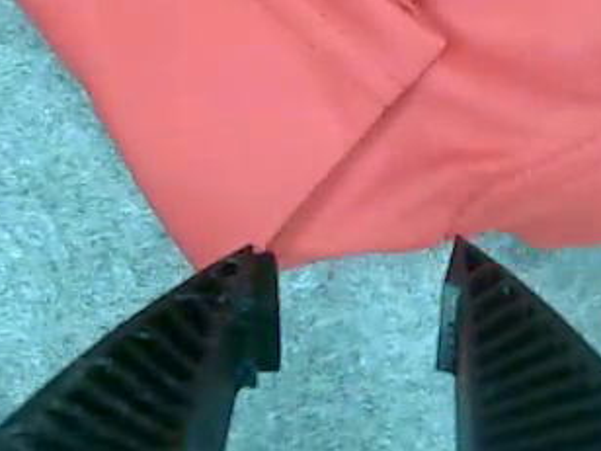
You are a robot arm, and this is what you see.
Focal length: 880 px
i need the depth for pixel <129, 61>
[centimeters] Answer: The depth is 19.3 cm.
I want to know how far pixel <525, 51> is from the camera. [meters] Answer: The camera is 0.187 m from pixel <525, 51>.
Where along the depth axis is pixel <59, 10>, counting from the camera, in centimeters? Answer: Its depth is about 18.8 cm.
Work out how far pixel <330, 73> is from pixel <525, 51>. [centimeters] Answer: 4.2 cm
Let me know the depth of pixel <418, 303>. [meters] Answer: The depth is 0.231 m.
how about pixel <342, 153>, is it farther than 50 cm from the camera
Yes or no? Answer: no
